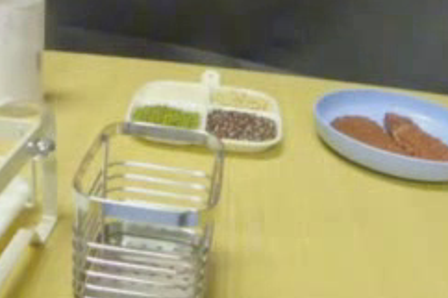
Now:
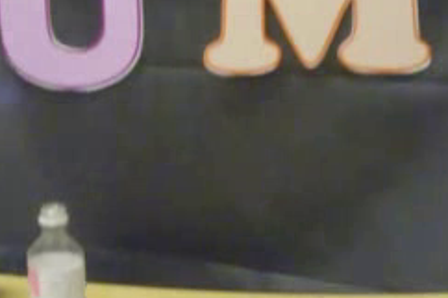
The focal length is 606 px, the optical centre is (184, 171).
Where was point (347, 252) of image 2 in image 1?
[316, 47]
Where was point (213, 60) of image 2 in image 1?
out of view
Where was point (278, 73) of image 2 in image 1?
out of view
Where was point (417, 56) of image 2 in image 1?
out of view
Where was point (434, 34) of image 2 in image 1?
out of view
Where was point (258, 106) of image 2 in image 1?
out of view
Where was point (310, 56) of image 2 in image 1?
out of view
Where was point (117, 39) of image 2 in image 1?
out of view
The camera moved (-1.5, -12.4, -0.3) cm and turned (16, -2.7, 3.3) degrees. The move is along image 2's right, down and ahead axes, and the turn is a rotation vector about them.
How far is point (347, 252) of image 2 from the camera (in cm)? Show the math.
In image 1: (316, 47)
Lens distortion: too large to triangulate
Estimated depth ≈ 92.3 cm
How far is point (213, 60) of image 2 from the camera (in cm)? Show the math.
In image 1: out of view, so can't triangulate
Estimated depth ≈ 89.6 cm
